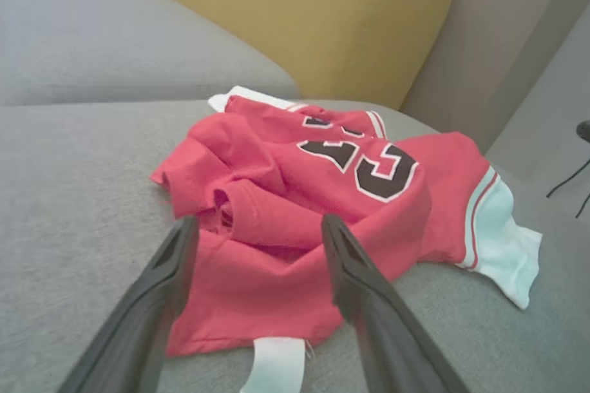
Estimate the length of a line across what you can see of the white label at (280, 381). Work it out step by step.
True span ≈ 2.4 cm
Edge pixels: (249, 374), (301, 386)
Apparent span = √((301 - 249)² + (386 - 374)²) = 53 px
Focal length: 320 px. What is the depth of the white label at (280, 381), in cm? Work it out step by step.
Depth = focal length · true span / apparent span = 320 · 2.4 / 53 = 14.5 cm
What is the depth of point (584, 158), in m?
0.78
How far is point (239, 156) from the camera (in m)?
0.22
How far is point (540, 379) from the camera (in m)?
0.20
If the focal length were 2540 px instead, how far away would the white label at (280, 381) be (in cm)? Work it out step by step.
Depth = focal length · true span / apparent span = 2540 · 2.4 / 53 = 115.0 cm
